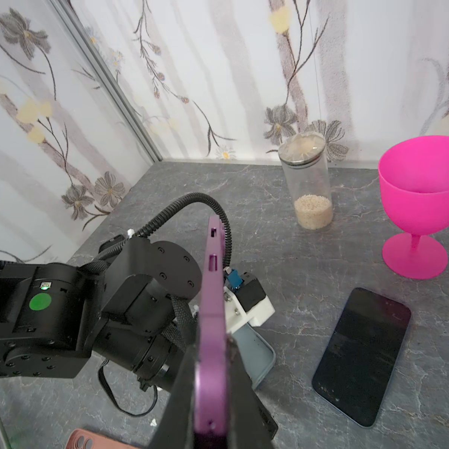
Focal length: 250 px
1. Longest visible extent of the phone at pixel x=355, y=368?
(1) 5.7 inches
(2) 10.0 inches
(3) 3.2 inches
1
